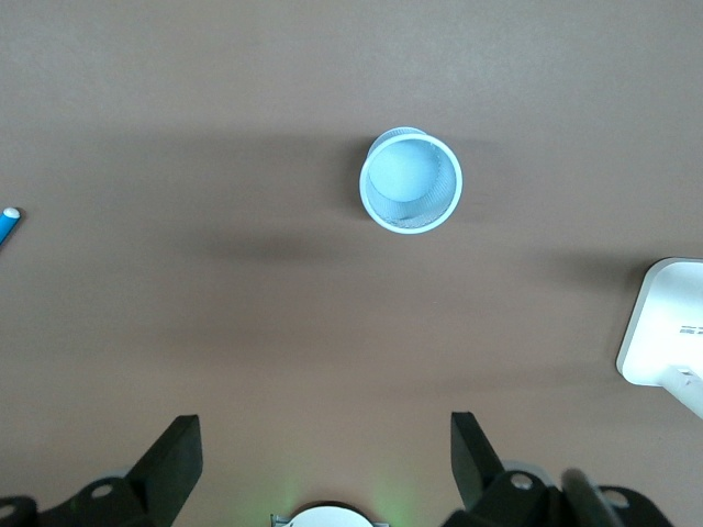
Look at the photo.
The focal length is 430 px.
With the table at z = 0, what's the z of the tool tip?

34.2 centimeters

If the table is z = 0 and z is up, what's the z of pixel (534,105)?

0.0 centimeters

